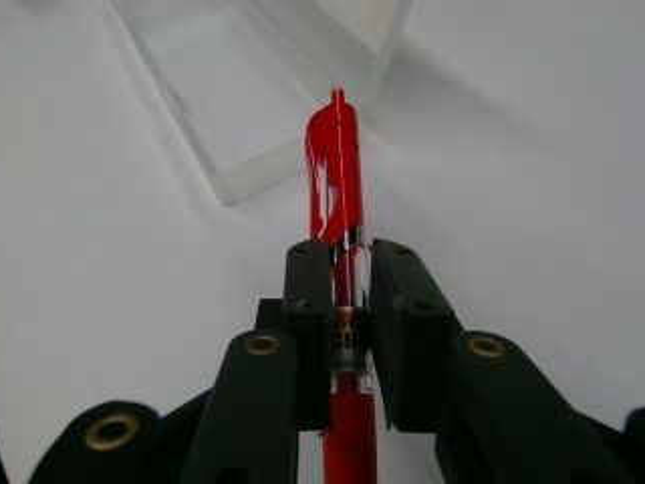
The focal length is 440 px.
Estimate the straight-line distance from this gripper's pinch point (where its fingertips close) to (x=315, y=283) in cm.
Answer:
3.2

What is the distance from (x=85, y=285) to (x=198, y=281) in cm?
4.8

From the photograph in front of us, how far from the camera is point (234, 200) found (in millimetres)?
190

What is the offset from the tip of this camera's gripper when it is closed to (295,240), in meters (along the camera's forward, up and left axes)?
(0.065, 0.007, 0.015)

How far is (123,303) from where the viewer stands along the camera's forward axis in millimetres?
169

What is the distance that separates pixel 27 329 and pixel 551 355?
0.627 feet

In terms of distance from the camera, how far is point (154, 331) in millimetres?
161

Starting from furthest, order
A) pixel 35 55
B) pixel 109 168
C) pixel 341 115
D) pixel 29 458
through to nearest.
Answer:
1. pixel 35 55
2. pixel 109 168
3. pixel 29 458
4. pixel 341 115

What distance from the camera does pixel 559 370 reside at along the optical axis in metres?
0.142

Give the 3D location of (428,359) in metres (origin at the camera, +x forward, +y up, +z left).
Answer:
(0.072, -0.019, -0.017)

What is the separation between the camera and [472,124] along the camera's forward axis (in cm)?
20.4

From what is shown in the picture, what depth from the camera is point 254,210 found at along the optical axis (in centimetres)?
18.8

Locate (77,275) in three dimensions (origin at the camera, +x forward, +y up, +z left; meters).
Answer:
(0.178, -0.014, 0.102)

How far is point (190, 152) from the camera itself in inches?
8.33

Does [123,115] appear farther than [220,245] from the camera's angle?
Yes

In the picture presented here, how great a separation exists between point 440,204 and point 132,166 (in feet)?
0.479

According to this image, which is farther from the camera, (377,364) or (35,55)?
(35,55)

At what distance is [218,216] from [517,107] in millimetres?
146

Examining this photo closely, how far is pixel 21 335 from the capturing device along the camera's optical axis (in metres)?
0.165

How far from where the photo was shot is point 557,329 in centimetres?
14.9

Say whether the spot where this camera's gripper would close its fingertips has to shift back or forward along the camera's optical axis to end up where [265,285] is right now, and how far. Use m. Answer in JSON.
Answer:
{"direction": "forward", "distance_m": 0.055}

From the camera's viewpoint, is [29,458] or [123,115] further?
[123,115]

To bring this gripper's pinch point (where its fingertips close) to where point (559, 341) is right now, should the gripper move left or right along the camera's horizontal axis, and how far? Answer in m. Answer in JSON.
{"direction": "right", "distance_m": 0.074}

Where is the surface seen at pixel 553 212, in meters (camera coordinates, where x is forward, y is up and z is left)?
(0.174, 0.011, -0.090)

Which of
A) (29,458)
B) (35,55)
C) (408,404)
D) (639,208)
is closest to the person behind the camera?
(408,404)

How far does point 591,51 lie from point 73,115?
0.275 m
